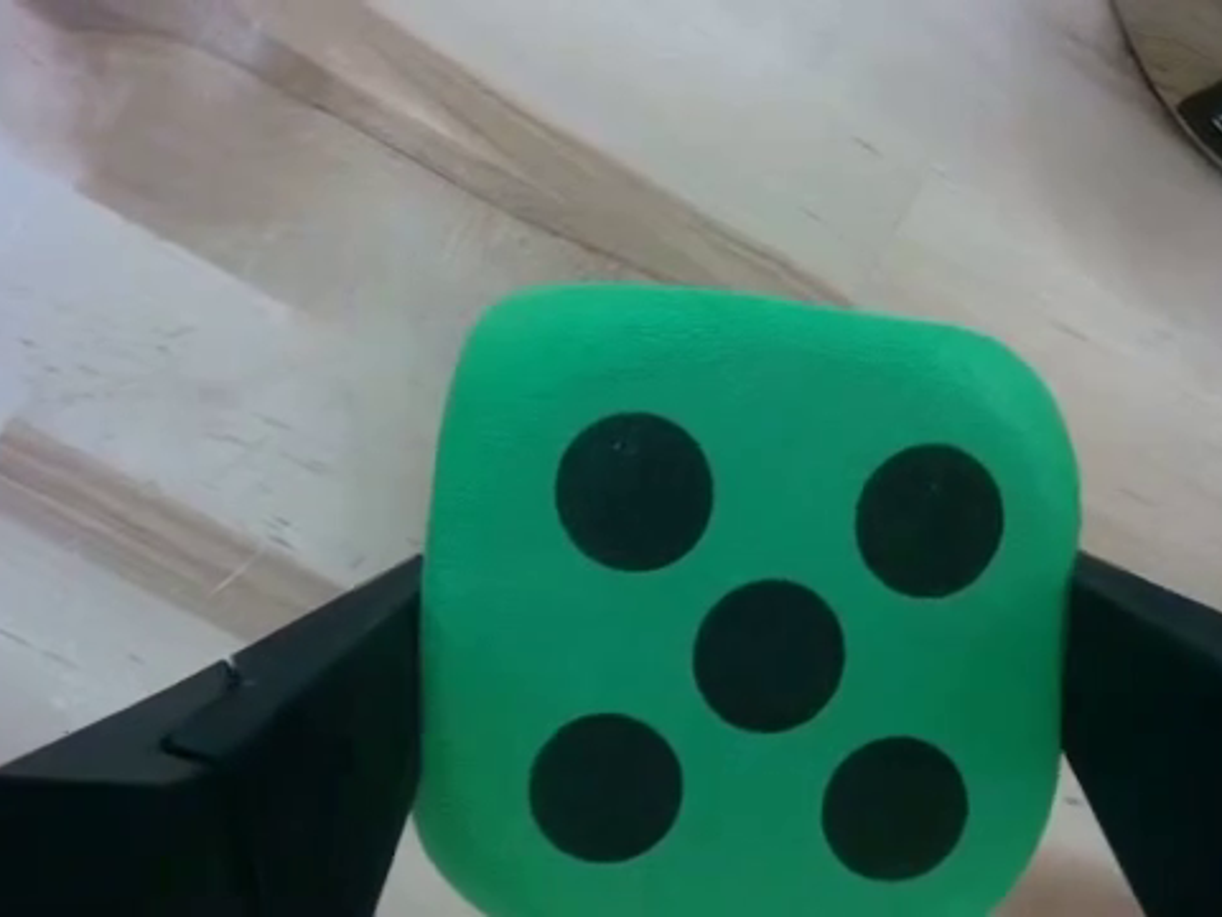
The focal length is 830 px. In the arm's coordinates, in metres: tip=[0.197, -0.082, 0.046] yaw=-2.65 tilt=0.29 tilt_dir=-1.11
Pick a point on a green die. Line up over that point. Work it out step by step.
Green die: pixel (754, 640)
Going straight down, the gripper lands at: (755, 595)
Gap right in the picture ≈ -0.003 m
Gap up in the picture ≈ -0.001 m
Picture right, in the arm's axes = (cos(yaw), sin(yaw)) = (cos(-2.65), sin(-2.65)) = (-0.882, -0.472)
Picture up, in the arm's axes = (-sin(yaw), cos(yaw)) = (0.472, -0.882)
Move = gap right × picture right + gap up × picture up = -0.003 × (-0.882, -0.472) + (-0.001) × (0.472, -0.882) = (0.002, 0.002) m
Target = tip + move = (0.197, -0.082) + (0.002, 0.002) = (0.199, -0.080) m
Length of the move = √(0.002² + 0.002²) = 0.003 m
Lined up before moving (within 0.02 m)? 0.003 < 0.02, so yes
